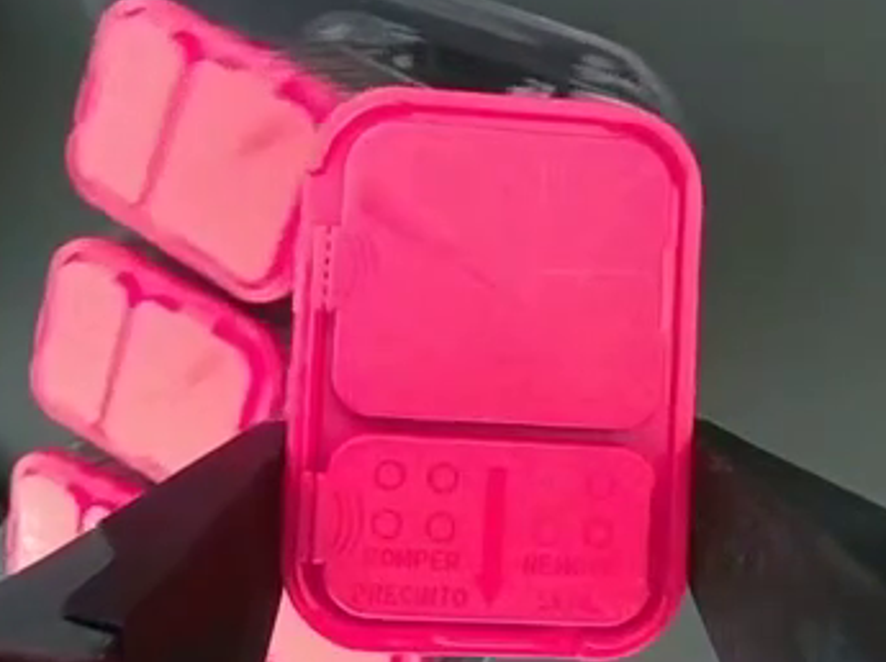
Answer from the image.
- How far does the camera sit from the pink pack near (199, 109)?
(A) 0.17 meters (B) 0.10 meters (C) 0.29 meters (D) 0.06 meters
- A
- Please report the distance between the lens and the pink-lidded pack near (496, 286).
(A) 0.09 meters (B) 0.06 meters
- A
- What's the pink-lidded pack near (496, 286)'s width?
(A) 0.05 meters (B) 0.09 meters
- A
